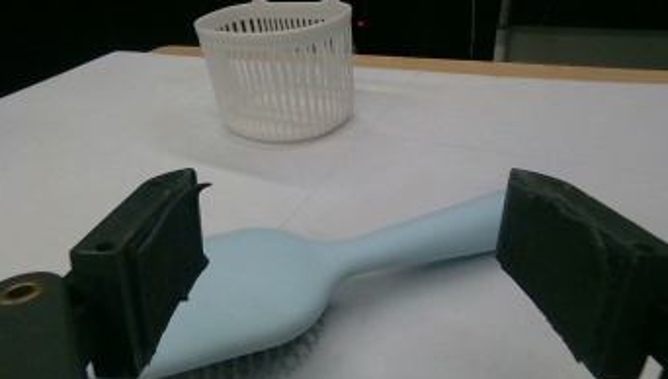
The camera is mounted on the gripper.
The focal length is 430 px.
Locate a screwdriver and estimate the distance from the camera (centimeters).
Screwdriver not visible.

Of pixel (395, 104) and pixel (20, 114), is the latter farther from the camera? Write 1 for yes and 0 for no.
1

Where in the image do you see the basket, and how far from the camera (in centimeters)?
(280, 71), 31 centimeters

